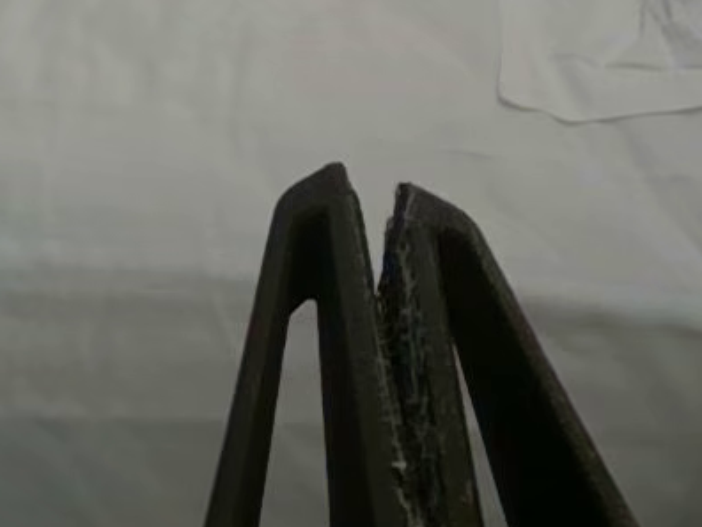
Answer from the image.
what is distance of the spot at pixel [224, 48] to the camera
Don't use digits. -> forty-six centimetres
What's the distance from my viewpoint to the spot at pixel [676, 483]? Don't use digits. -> forty-four centimetres
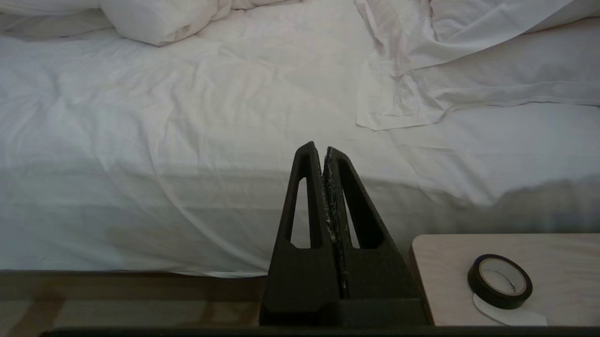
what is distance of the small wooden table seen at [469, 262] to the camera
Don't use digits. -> thirty-five centimetres
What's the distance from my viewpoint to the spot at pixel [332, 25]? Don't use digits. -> seventy-one centimetres
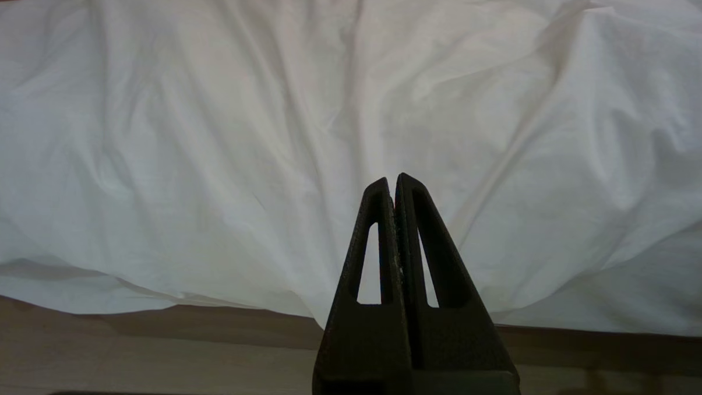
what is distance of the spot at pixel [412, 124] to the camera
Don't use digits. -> thirty-five centimetres
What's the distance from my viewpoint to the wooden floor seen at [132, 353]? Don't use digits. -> ninety-four centimetres
